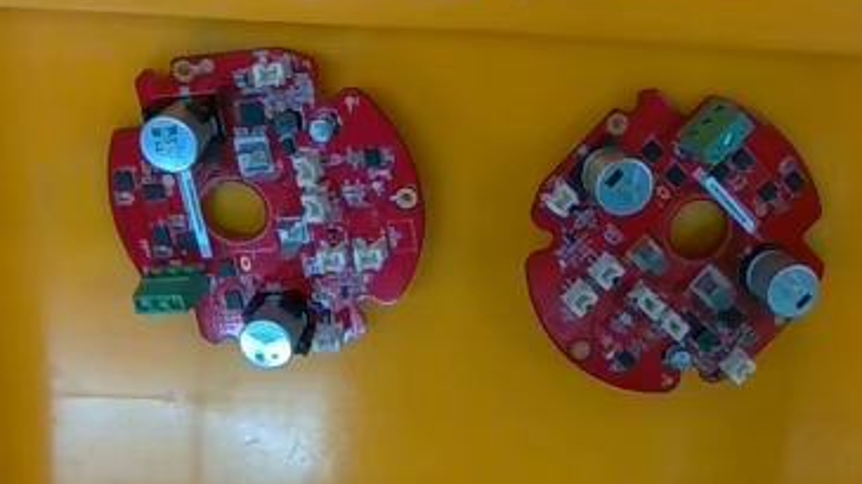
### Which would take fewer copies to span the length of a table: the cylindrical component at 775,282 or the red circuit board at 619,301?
the red circuit board

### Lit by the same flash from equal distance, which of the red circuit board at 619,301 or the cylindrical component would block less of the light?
the cylindrical component

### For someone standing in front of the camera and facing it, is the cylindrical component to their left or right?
left

